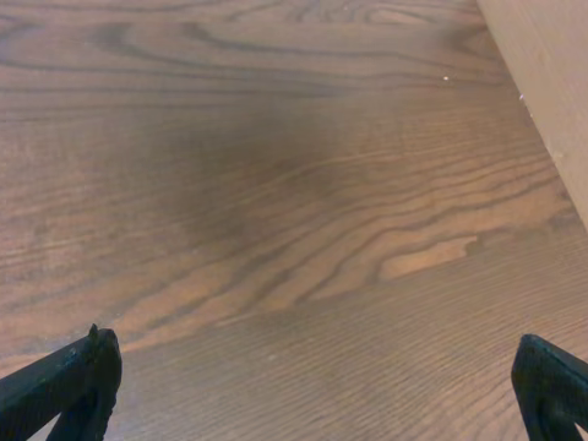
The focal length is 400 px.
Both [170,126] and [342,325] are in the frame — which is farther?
[170,126]

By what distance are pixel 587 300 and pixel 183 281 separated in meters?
0.415

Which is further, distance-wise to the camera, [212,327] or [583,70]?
[583,70]

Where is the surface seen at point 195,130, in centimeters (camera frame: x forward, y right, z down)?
(35.7, -8.7, -8.0)

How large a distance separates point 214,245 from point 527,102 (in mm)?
434

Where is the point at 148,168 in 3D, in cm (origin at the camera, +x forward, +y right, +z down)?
(33.5, -11.9, -4.3)

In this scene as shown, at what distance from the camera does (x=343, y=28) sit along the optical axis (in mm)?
449

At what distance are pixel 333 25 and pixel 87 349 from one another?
44.7cm

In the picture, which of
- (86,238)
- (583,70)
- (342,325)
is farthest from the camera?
(583,70)

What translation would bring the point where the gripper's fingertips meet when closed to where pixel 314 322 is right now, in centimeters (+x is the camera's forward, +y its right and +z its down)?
(23.0, 1.2, 4.9)

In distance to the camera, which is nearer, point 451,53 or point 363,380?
point 363,380

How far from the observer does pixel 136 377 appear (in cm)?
28.1

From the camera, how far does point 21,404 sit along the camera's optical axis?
0.068 metres

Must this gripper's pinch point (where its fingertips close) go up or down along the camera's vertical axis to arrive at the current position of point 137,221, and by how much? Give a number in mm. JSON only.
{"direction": "up", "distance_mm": 34}

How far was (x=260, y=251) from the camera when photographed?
1.095 feet

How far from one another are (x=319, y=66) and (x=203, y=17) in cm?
12.5

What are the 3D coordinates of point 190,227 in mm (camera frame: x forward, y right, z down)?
(327, -83, 5)

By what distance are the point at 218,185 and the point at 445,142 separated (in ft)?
0.829

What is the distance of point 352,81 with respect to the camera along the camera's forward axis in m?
0.425

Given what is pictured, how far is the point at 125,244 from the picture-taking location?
0.309 meters

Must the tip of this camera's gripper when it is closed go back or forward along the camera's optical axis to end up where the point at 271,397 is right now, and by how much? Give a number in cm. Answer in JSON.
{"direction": "forward", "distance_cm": 20.3}

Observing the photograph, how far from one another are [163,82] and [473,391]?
39.1 cm

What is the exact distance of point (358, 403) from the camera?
1.025 ft

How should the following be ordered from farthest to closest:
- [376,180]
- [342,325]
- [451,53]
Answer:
[451,53] > [376,180] > [342,325]

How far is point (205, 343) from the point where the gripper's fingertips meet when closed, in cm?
22.4

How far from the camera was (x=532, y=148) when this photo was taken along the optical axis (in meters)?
0.464

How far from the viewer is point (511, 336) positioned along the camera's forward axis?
369 mm
